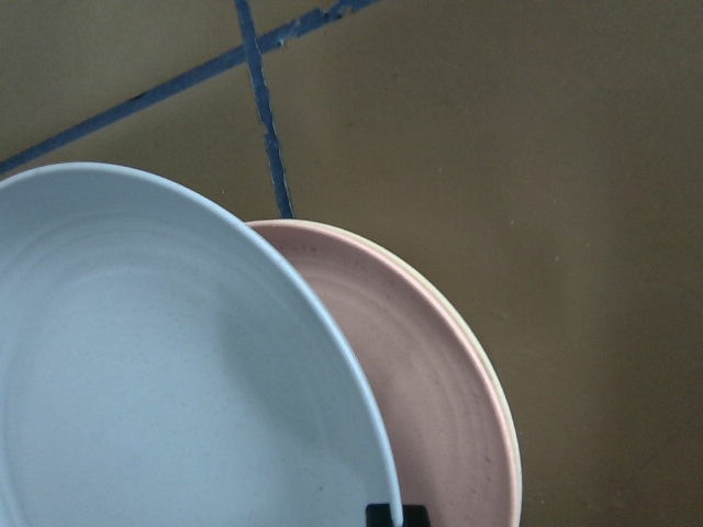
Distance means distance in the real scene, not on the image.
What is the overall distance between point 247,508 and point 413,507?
69 millimetres

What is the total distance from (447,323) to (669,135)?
0.372 feet

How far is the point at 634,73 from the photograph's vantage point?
0.198 metres

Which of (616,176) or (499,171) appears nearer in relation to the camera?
(616,176)

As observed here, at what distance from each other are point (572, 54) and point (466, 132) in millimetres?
52

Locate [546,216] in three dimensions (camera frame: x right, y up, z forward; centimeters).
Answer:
(8.3, 1.9, 21.9)

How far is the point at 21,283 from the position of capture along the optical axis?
0.661 feet

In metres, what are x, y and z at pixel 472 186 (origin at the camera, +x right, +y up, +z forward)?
(0.055, 0.035, 0.232)

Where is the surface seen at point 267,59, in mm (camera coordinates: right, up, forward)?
(-46, 109, 275)

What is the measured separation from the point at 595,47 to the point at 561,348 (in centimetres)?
12.6

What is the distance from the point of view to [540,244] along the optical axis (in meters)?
0.222

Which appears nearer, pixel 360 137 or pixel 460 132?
pixel 460 132

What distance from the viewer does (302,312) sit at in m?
0.175

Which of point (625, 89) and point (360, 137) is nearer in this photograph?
point (625, 89)

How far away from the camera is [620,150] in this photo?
8.01 inches

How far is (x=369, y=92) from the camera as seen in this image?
25.0cm

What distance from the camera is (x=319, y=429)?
0.593 feet

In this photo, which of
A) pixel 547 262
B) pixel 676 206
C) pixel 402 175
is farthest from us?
pixel 402 175

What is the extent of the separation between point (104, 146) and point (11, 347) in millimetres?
176

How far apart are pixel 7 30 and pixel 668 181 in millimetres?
445

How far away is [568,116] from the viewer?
21.1 centimetres

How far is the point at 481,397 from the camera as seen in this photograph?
8.60 inches

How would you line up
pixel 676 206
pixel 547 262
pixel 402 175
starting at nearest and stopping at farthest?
pixel 676 206 → pixel 547 262 → pixel 402 175
